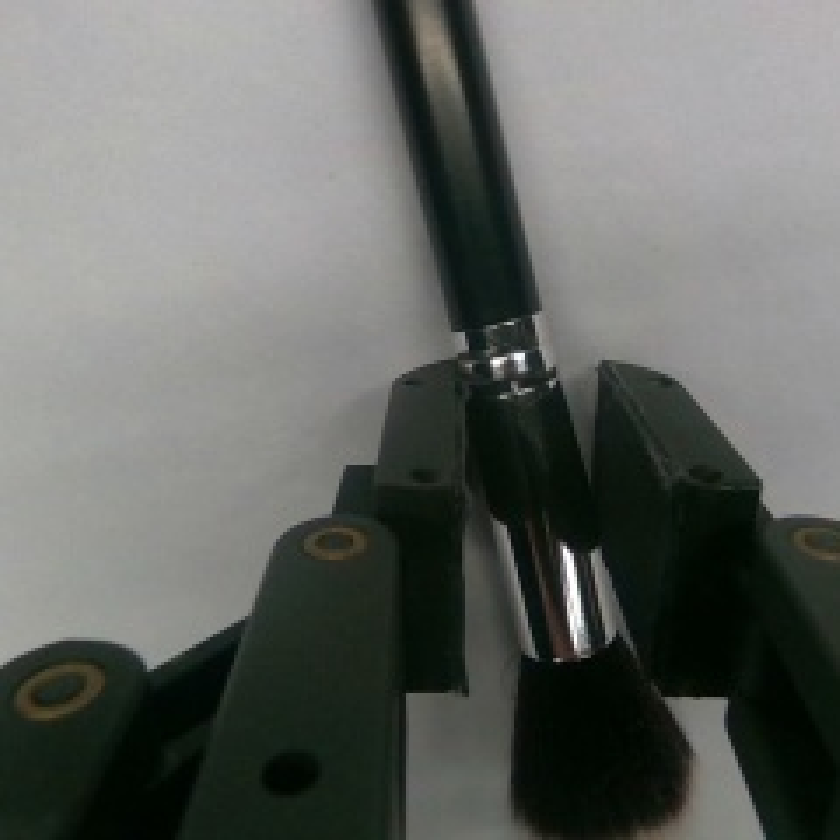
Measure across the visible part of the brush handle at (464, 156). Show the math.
Actual size: about 1.1 cm
Edges: (413, 168), (502, 148)
Size in pixels = sqrt((502 - 413)^2 + (168 - 148)^2) = 91 px
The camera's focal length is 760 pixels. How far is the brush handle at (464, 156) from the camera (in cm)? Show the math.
Depth = focal length * actual size / size in pixels = 760 * 1.1 / 91 = 9.2 cm
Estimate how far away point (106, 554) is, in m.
0.114
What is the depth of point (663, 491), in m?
0.072
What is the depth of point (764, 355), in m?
0.106
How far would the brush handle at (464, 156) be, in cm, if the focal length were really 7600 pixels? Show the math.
Depth = focal length * actual size / size in pixels = 7600 * 1.1 / 91 = 91.9 cm
